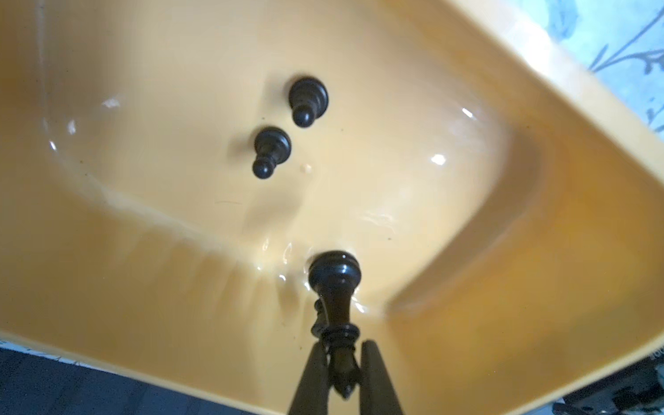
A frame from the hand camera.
Operator: Does the surface at (414, 181) sit beyond the 350 millimetres mark from the camera?
Robot: nope
Operator: Find which of the surface at (637, 356) and the surface at (258, 357) lies farther from the camera.
Robot: the surface at (258, 357)
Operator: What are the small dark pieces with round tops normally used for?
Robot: They are normally used as pieces for playing chess.
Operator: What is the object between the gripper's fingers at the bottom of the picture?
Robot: It is a tall, dark chess piece, which looks like a king or a bishop.
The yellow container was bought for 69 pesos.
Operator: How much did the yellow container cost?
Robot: The yellow container cost 69 pesos.
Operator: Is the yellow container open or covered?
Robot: Open at the top
Operator: What's the depth of the yellow tray @ (146, 37) in this frame?
Robot: about 112 millimetres
